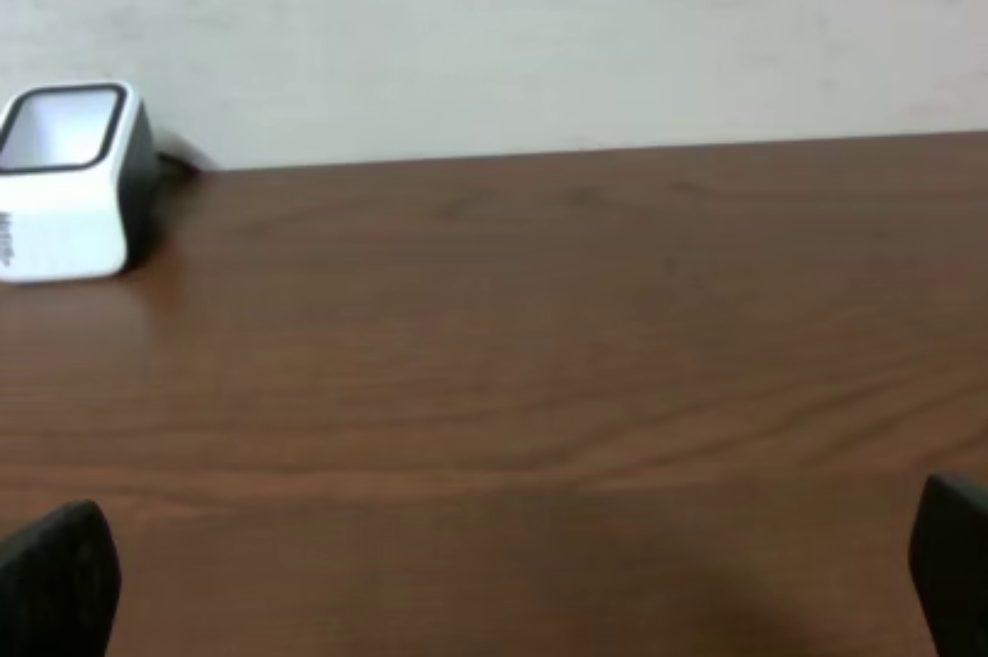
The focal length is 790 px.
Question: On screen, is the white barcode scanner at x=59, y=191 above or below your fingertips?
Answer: above

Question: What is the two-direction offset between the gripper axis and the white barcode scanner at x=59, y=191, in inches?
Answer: left by 9.6 in, then down by 2.7 in

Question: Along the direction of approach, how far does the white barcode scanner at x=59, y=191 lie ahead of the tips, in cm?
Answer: 34.2 cm

